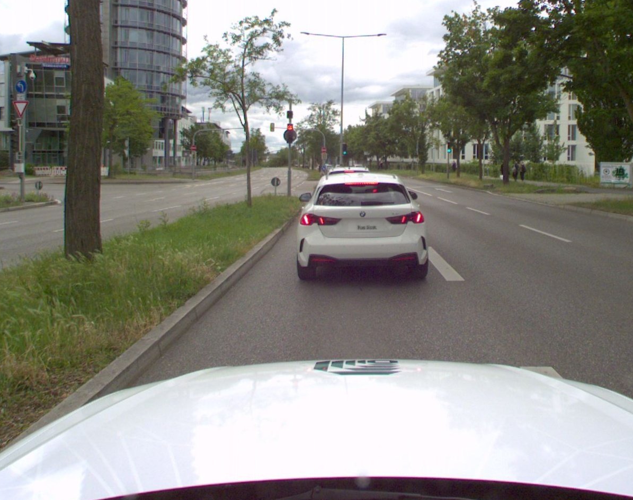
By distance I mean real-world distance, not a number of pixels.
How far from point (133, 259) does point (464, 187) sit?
2818cm

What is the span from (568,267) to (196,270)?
17.4 ft

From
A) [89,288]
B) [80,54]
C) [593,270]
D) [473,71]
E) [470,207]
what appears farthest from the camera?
[473,71]

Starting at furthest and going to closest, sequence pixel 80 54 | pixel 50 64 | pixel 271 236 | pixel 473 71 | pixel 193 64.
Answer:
1. pixel 50 64
2. pixel 473 71
3. pixel 193 64
4. pixel 271 236
5. pixel 80 54

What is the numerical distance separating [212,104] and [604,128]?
2489 centimetres

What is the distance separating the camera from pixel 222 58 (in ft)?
51.1

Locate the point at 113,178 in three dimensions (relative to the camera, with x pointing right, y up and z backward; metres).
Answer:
(-20.09, 7.28, -52.16)

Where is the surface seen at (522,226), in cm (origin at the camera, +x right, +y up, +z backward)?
(513, 57, -1253)

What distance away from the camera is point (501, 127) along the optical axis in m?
30.4

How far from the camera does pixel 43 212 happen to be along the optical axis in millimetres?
20962

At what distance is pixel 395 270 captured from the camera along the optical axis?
666 centimetres

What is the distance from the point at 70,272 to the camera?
5711 mm

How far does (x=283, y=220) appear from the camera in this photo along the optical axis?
44.9 feet

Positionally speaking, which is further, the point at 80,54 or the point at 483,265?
the point at 483,265

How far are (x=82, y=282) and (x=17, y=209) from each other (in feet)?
62.7

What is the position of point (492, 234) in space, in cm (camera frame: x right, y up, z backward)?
(391, 34, -1123)

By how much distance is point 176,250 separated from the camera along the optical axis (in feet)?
27.3

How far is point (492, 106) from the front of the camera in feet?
104

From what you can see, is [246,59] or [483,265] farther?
[246,59]

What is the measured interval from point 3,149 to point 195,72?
78080 mm

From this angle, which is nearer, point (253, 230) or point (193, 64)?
point (253, 230)

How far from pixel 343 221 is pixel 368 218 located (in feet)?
1.09

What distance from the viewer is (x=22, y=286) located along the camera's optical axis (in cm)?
550
